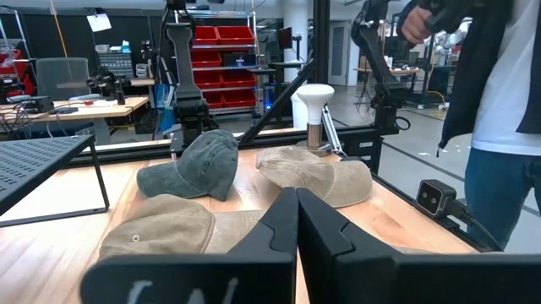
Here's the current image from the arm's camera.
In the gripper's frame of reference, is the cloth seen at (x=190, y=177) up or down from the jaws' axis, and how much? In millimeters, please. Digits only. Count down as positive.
160

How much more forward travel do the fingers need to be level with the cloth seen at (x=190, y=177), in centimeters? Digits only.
37.0

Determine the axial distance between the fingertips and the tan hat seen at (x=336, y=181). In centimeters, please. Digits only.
34.5

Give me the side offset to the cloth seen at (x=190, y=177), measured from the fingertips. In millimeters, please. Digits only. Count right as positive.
-166

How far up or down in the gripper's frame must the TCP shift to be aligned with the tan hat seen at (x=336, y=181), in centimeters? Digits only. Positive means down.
15.5

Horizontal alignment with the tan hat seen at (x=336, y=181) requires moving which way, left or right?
right

